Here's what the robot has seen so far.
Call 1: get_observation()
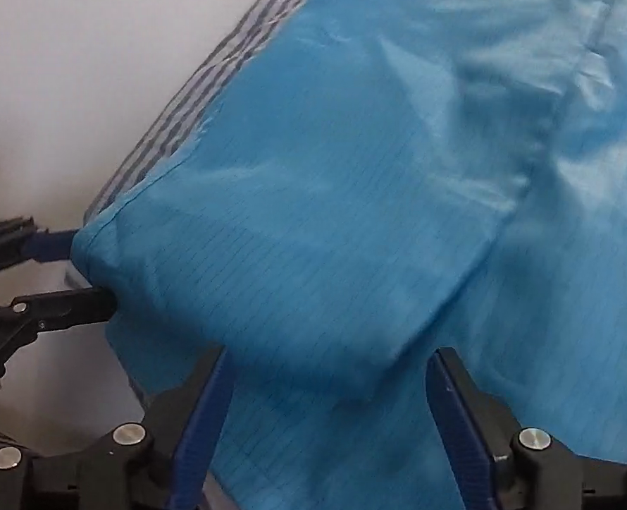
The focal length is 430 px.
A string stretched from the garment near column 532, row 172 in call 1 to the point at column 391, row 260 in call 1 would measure 5.5 centimetres.
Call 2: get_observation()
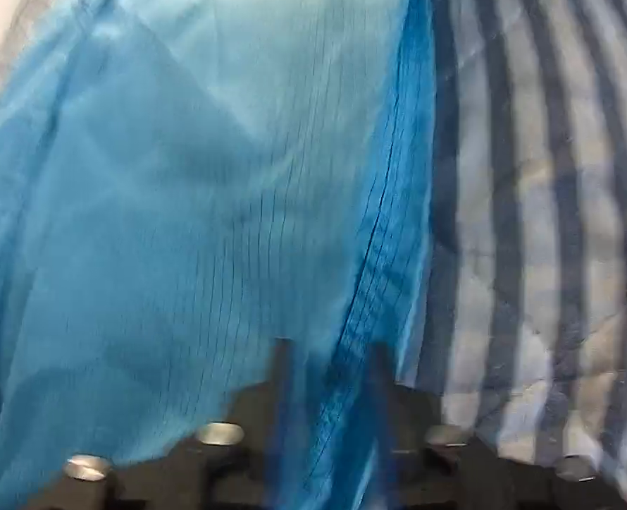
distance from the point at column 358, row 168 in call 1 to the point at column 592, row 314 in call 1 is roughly 10.1 centimetres
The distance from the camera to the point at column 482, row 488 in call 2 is 6.3 centimetres.
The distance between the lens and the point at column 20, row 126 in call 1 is 31.2 centimetres.
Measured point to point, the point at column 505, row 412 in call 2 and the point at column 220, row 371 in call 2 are 10.7 centimetres apart.
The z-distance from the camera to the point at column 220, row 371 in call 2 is 16.5 centimetres.
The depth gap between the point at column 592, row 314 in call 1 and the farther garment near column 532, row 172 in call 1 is 2.8 centimetres.
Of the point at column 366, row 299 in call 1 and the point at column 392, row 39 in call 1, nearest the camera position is the point at column 366, row 299 in call 1.
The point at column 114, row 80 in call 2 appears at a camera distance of 26.3 centimetres.
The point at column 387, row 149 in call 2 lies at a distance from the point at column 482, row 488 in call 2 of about 12.8 centimetres.
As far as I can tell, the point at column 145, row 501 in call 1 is 6.3 centimetres from the camera.
